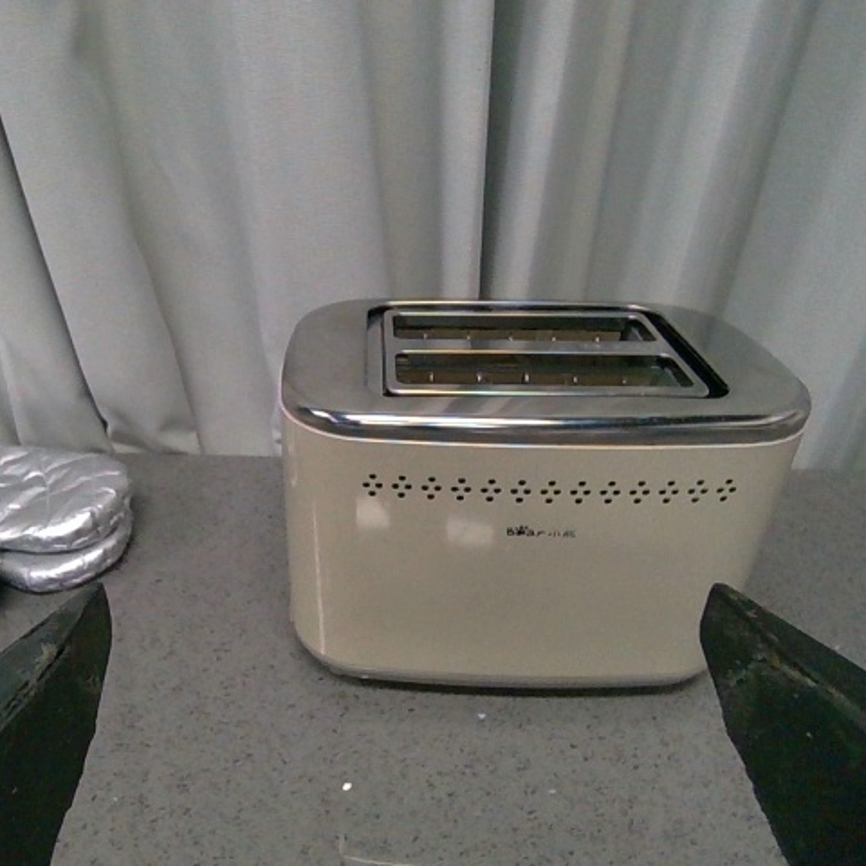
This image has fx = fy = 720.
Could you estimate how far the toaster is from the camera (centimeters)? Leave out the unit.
32.1

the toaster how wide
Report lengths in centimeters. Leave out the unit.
23.1

